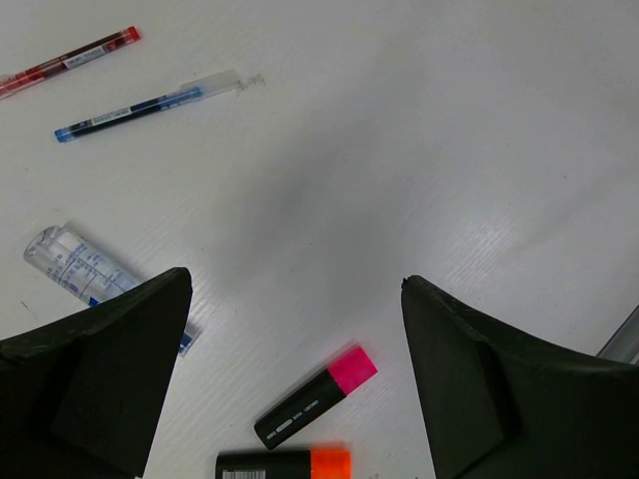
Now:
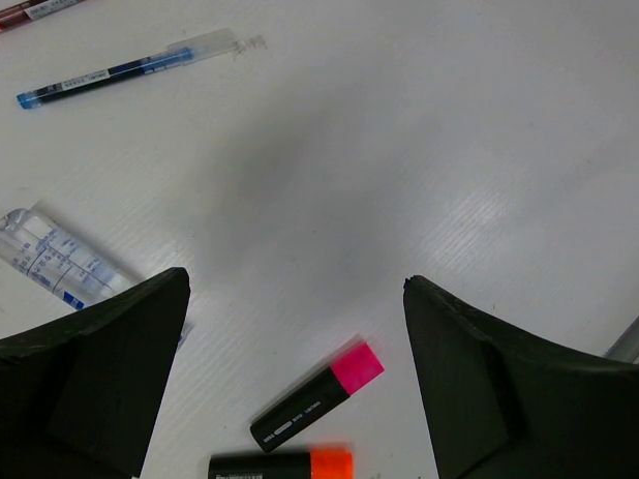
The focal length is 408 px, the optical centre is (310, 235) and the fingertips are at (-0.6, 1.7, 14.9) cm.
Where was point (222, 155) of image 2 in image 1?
[230, 178]
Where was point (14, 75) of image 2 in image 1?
[53, 114]
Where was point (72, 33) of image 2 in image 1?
[101, 78]
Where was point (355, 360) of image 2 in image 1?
[350, 362]
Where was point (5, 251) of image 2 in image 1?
[41, 262]
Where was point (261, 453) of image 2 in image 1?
[264, 450]
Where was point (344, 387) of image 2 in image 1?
[341, 387]
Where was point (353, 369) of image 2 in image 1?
[348, 371]
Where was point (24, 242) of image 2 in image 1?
[57, 254]
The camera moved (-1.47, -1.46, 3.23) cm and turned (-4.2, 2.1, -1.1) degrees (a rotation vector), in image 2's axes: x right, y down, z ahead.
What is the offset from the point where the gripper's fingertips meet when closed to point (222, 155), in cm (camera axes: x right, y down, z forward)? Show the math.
Same point in image 1: (230, 178)
Lens distortion: small, but there's too little parallax to triangulate reliably
Depth by eye ≈ 28.2 cm
Right of the camera = (x - centre x) · depth / focal length = (222 - 310) · 28.2 / 408 = -6.1 cm
Down from the camera = (y - centre y) · depth / focal length = (155 - 235) · 28.2 / 408 = -5.5 cm
Offset = (right, down, depth) - fingertips = (-6.1, -5.5, 28.2) - (-0.6, 1.7, 14.9) = (-5.5, -7.2, 13.3) cm
Between the fingers? no
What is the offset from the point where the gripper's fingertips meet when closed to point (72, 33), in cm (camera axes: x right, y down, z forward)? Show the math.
Same point in image 1: (101, 78)
Lens distortion: small
With the camera's turn undone = (101, 78) rotated by (4.2, -2.1, 1.1) degrees = (78, 35)
Parallax in x = 78 - 72 = 6 px, too small to triangulate
Depth by eye ≈ 26.0 cm
Right of the camera ≈ -15.4 cm
Down from the camera ≈ -13.1 cm
Offset = (right, down, depth) - fingertips = (-15.4, -13.1, 26.0) - (-0.6, 1.7, 14.9) = (-14.8, -14.8, 11.1) cm
Between the fingers? no
